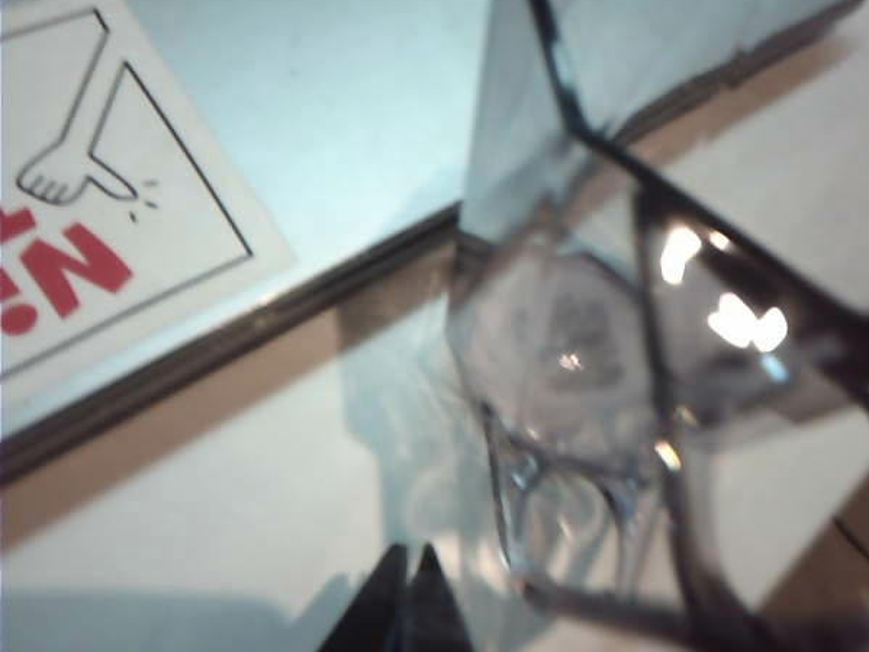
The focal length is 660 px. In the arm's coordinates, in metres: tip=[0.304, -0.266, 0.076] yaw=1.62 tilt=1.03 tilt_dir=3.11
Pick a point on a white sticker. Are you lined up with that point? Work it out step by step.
White sticker: pixel (134, 227)
Where the gripper would land if lowered straight down: (395, 603)
Error right in the image ~ -0.063 m
Error up in the image ~ 0.067 m
Image right, in the arm's axes = (cos(yaw), sin(yaw)) = (cos(1.62), sin(1.62)) = (-0.049, 0.999)
Image up, in the arm's axes = (-sin(yaw), cos(yaw)) = (-0.999, -0.049)
Move = error right * image right + error up * image up = -0.063 * (-0.049, 0.999) + 0.067 * (-0.999, -0.049) = (-0.064, -0.066) m
Target = tip + move = (0.304, -0.266) + (-0.064, -0.066) = (0.240, -0.332) m
Distance to move = sqrt((-0.064)**2 + (-0.066)**2) = 0.092 m
Lined up (within 0.02 m)? 0.092 >= 0.02, so no
